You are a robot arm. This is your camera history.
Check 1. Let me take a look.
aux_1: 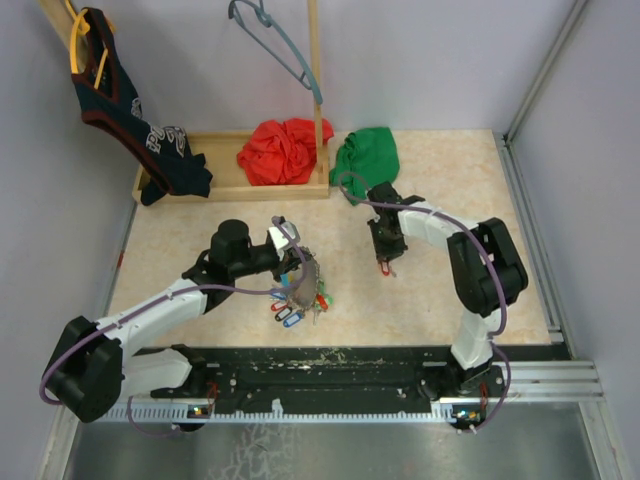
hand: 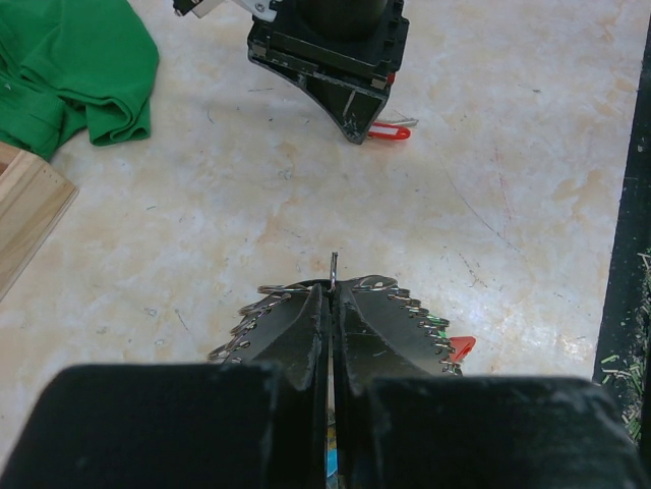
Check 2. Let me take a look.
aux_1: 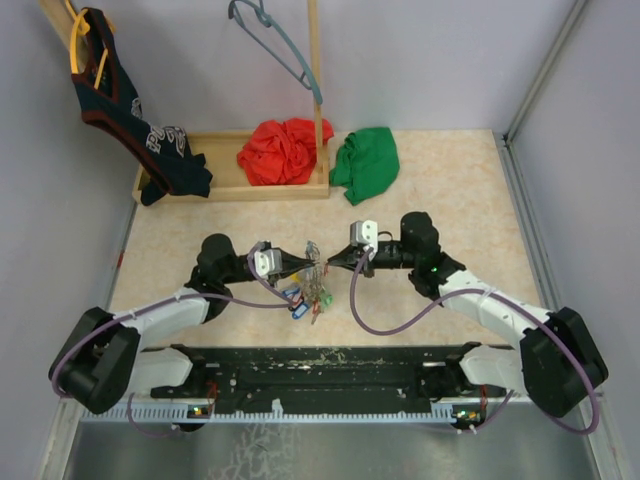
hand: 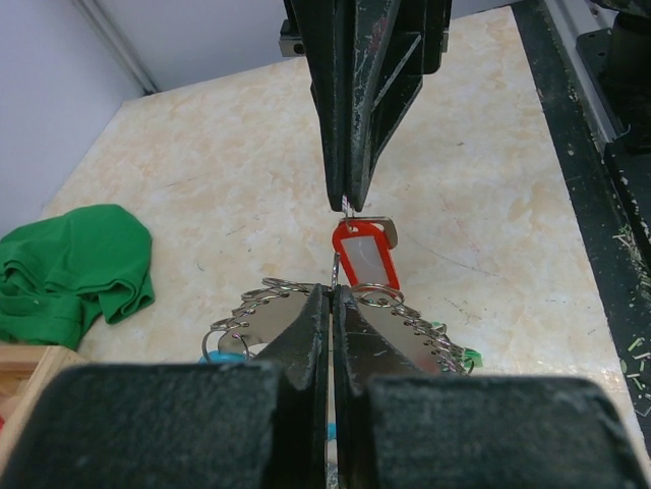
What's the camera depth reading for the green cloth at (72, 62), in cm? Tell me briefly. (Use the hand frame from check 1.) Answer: About 37.5 cm.
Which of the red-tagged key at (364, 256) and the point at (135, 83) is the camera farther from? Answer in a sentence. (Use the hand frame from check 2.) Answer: It would be the point at (135, 83).
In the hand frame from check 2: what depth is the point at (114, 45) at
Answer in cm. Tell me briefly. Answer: Looks like 74.2 cm.
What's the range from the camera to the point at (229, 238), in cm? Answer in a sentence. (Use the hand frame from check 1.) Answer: The depth is 32.1 cm.
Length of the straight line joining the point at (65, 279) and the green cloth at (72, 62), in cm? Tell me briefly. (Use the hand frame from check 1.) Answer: roughly 21.4 cm
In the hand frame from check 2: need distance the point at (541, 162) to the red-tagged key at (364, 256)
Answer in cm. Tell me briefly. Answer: Straight line: 29.3 cm.
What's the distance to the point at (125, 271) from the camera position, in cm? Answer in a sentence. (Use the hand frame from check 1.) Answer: I'd estimate 31.4 cm.
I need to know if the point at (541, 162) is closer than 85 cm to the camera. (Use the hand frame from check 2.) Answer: yes
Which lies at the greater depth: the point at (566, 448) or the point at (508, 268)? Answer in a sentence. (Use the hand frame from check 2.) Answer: The point at (508, 268) is further away.
